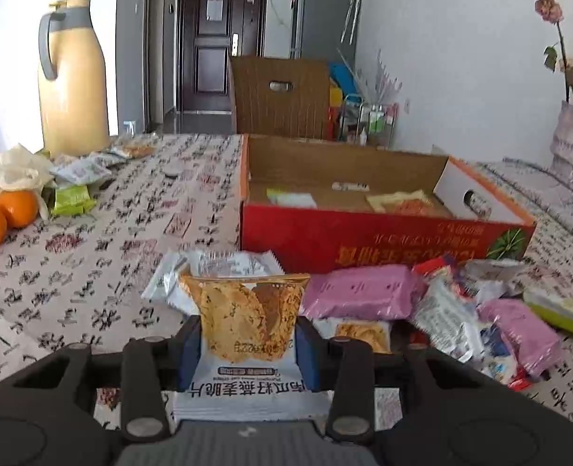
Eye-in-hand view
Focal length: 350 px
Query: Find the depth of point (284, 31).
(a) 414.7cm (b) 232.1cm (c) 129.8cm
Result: a
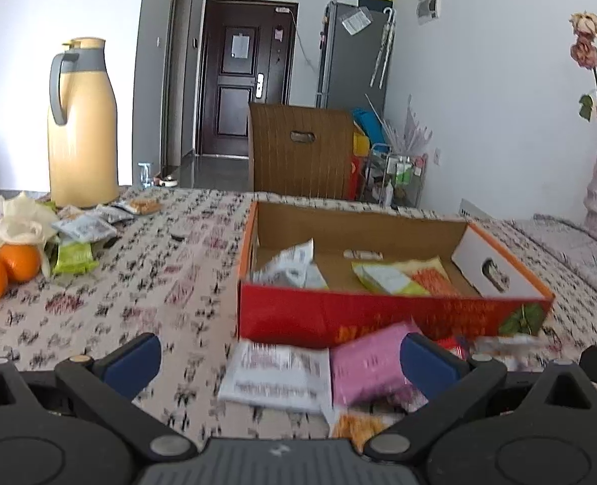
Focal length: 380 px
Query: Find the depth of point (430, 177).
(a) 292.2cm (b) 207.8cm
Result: b
